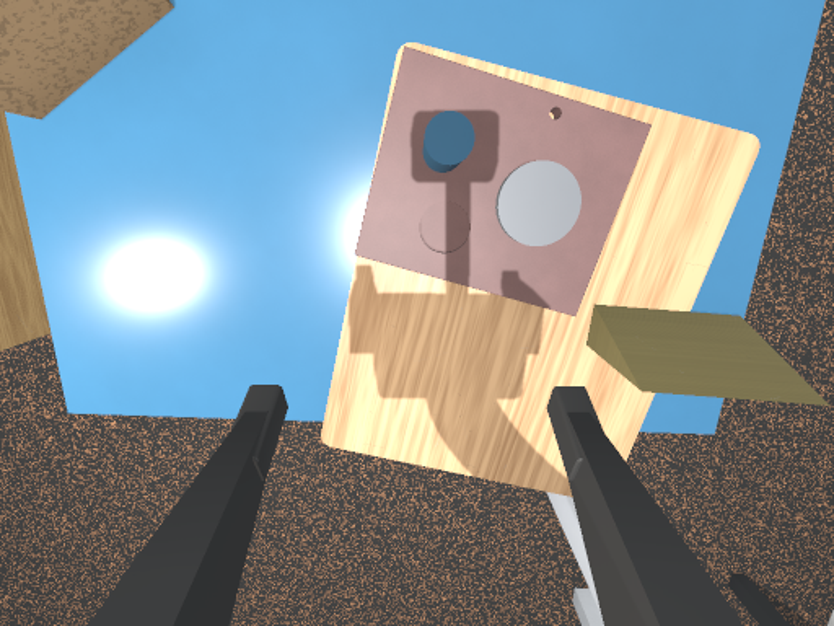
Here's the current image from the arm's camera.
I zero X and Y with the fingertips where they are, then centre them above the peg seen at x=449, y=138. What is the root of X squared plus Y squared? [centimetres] 9 centimetres
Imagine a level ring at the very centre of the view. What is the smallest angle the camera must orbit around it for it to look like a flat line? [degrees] 75°
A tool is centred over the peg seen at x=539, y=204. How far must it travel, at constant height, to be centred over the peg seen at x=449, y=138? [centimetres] 7 centimetres
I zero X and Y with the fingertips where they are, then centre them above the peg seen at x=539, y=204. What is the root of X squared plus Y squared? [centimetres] 9 centimetres
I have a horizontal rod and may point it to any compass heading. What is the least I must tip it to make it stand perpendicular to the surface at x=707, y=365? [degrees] 22°
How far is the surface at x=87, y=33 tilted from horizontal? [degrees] 90°
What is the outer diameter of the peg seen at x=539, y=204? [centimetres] 5 centimetres
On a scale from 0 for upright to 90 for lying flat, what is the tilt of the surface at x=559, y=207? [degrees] 90°
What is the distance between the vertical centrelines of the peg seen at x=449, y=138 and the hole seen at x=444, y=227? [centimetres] 5 centimetres
